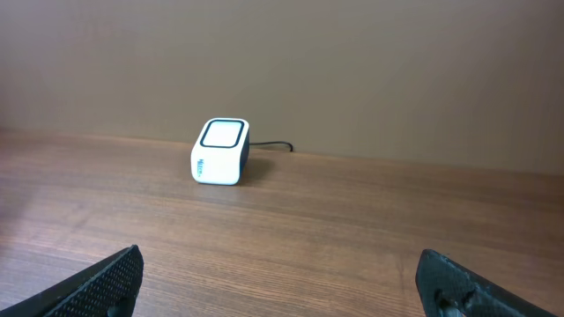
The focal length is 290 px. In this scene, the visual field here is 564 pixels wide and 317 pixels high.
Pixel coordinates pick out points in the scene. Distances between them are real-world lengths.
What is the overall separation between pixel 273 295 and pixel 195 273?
97 millimetres

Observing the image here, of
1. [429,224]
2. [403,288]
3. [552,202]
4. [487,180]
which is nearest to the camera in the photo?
[403,288]

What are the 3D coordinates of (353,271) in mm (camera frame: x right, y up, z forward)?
(87, -134, 334)

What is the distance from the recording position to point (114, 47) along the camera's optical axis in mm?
635

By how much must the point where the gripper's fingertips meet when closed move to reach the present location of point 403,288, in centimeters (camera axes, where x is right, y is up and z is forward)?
(13.6, -10.9, 21.8)

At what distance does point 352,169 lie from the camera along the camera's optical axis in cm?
57.2

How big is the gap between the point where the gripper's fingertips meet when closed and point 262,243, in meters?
0.295

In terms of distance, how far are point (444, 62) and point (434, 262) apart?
0.533 metres

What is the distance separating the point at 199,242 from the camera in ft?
1.246

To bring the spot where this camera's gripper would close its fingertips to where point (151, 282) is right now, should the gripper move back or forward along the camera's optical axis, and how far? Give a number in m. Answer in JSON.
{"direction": "forward", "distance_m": 0.225}

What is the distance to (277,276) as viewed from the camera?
1.074ft

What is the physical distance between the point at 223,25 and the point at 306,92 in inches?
8.30

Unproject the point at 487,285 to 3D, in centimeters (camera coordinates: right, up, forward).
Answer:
(5.0, -3.1, 6.8)

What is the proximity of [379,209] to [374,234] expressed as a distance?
66mm

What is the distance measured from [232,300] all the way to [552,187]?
0.587 m

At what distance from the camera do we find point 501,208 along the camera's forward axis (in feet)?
1.476

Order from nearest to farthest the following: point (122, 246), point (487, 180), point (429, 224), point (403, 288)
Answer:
point (403, 288)
point (122, 246)
point (429, 224)
point (487, 180)

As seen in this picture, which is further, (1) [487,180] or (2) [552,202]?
(1) [487,180]

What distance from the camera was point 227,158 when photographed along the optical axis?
494mm

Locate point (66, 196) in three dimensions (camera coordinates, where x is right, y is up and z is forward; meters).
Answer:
(-0.362, -0.067, 0.482)

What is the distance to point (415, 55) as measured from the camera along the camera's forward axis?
516 mm

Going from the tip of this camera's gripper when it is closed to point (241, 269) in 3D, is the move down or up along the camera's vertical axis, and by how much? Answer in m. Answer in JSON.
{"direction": "down", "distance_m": 0.098}

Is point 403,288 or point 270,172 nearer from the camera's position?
point 403,288

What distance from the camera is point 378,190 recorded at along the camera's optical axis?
0.499 metres

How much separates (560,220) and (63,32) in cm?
101.1

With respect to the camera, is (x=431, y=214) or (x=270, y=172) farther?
(x=270, y=172)

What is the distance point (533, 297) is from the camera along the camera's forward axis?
0.303 m
